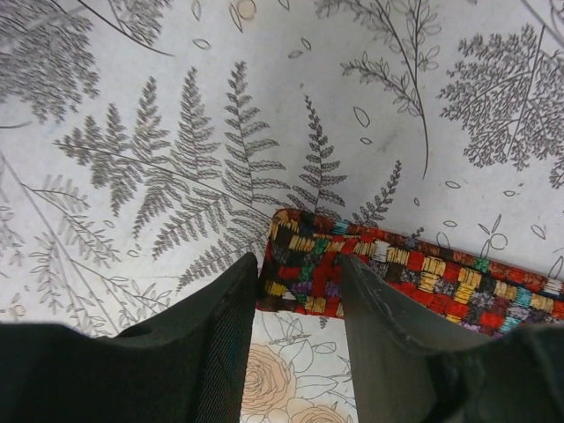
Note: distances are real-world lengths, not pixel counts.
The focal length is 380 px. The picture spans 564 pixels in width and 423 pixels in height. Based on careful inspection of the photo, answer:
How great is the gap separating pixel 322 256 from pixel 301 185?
3.0 centimetres

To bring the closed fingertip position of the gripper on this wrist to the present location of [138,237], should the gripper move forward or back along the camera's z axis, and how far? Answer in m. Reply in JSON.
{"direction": "forward", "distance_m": 0.023}

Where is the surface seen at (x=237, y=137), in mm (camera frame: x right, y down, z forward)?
(-18, -29, 154)

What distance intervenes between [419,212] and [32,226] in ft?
0.57

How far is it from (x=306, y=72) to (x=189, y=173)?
0.06m

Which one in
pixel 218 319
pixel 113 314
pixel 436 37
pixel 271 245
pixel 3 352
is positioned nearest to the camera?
pixel 3 352

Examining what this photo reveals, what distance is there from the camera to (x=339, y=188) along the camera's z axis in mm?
151

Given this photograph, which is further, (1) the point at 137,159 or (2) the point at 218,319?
(1) the point at 137,159

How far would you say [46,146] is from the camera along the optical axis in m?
0.17

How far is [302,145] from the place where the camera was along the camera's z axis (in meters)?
0.15

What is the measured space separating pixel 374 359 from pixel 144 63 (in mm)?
138

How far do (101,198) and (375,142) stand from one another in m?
0.12

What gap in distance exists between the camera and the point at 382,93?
140 millimetres

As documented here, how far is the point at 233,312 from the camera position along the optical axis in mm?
95

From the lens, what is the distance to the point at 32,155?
0.17 m

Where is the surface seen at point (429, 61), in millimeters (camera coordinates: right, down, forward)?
(53, -54, 135)

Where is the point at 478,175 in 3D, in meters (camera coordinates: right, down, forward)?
(0.074, -0.014, 0.140)

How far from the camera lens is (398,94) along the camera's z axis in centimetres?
13.9

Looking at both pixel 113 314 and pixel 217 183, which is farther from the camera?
pixel 113 314

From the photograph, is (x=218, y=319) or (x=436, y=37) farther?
(x=436, y=37)

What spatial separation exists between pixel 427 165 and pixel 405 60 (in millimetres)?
39

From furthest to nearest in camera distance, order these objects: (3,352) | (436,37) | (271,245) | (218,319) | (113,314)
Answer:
(113,314), (271,245), (436,37), (218,319), (3,352)

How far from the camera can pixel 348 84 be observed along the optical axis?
5.57 inches

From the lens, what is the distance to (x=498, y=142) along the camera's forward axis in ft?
0.45

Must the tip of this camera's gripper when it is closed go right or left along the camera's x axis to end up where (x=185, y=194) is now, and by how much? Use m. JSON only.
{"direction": "left", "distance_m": 0.048}

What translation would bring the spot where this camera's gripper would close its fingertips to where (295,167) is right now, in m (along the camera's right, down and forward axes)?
(-0.001, -0.037, 0.004)

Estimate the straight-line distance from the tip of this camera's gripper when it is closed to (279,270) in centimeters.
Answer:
1.2
